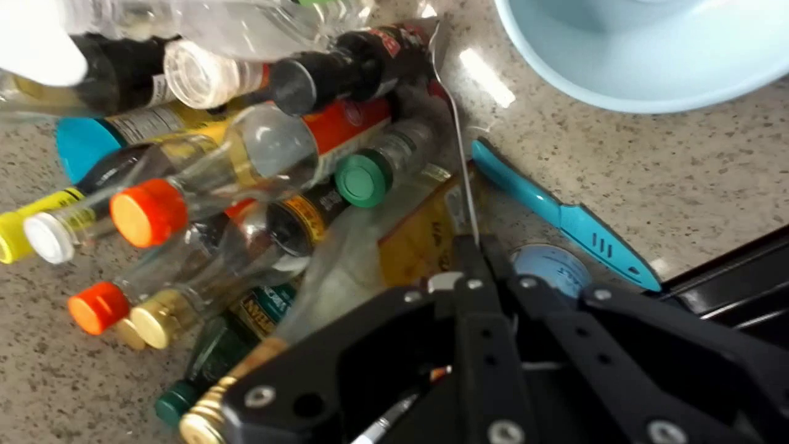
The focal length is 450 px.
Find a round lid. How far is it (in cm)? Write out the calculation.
Position in the image: (47, 236)
Edges: (38, 213), (59, 262)
Size in pixels = √((59 − 38)² + (262 − 213)²) = 53 px
True size ≈ 2.9 cm
Depth = focal length × true size / size in pixels = 450 × 2.9 / 53 = 24.6 cm
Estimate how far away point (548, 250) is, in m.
0.395
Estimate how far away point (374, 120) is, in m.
0.370
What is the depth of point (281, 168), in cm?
30.6
